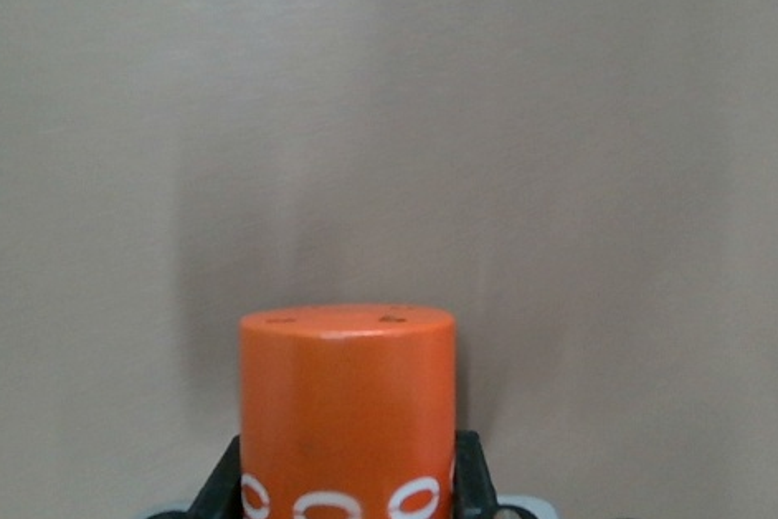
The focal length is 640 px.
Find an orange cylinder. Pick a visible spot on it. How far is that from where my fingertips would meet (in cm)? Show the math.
Where the fingertips would meet: at (356, 467), depth ≈ 16.4 cm
Orange cylinder: at (346, 384), depth ≈ 11.7 cm
Ahead = object depth − fingertip depth = 11.7 − 16.4 = -4.7 cm
Right of the fingertips ≈ 0.1 cm
Down from the fingertips ≈ -3.3 cm
Distance = √(ahead² + right² + down²) = √((-4.7)² + 0.1² + (-3.3)²) = 5.7 cm
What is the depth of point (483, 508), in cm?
12.3
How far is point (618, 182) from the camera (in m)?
0.169
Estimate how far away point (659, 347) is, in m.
0.170
